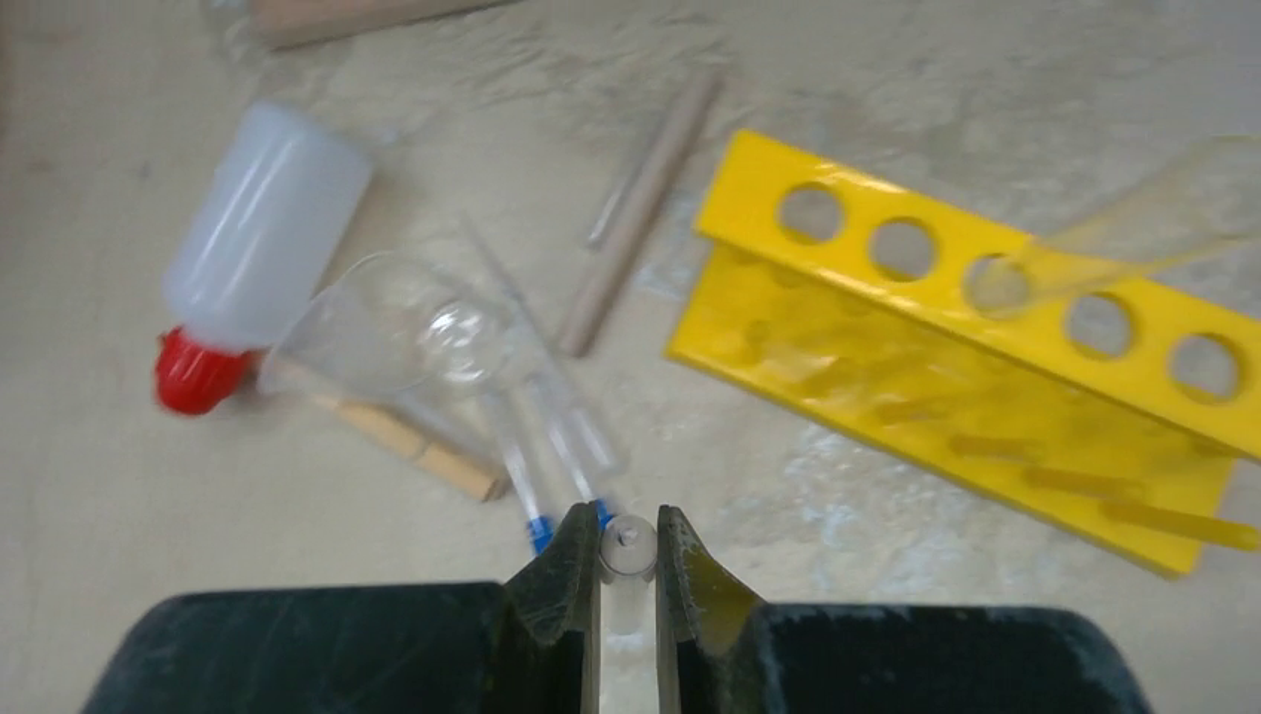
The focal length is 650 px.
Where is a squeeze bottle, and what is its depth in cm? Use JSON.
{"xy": [265, 225], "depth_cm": 28.8}
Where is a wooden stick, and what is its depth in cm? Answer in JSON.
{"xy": [409, 444], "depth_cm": 30.2}
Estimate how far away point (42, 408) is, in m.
0.35
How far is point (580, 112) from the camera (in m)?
0.33
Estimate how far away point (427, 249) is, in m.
0.33
